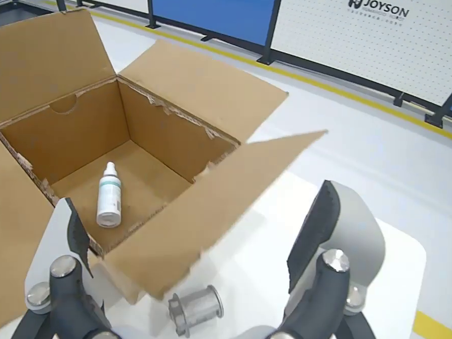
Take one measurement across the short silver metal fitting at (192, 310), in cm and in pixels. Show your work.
Physical size: about 6.8 cm
Endpoints: (171, 319), (220, 299)
Size in the image = sqrt((220 - 171)^2 + (319 - 299)^2) = 53 px
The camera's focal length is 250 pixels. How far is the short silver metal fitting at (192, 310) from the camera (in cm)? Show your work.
Distance = focal length * physical size / size in the image = 250 * 6.8 / 53 = 32.1 cm
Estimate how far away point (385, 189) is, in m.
1.327
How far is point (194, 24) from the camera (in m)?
2.559
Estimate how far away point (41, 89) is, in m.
0.390
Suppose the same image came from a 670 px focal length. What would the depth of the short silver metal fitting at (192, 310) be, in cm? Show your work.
Distance = focal length * physical size / size in the image = 670 * 6.8 / 53 = 86.0 cm
